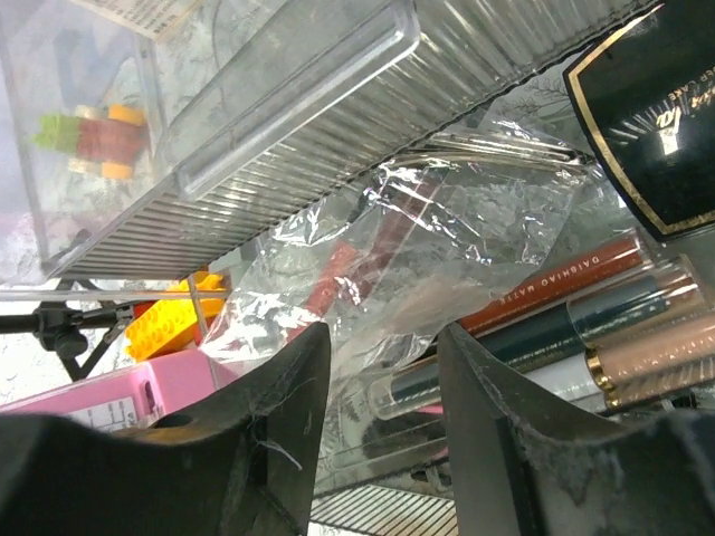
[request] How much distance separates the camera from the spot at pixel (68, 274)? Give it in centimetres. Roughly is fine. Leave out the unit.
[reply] 17
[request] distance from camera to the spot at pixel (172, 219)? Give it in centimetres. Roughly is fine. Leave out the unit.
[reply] 16
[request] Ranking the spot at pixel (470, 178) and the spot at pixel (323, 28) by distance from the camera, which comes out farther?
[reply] spot at pixel (470, 178)
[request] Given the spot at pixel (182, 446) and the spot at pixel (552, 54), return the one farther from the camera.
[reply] spot at pixel (552, 54)
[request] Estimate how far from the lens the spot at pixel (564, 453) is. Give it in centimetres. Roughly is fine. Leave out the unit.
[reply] 4
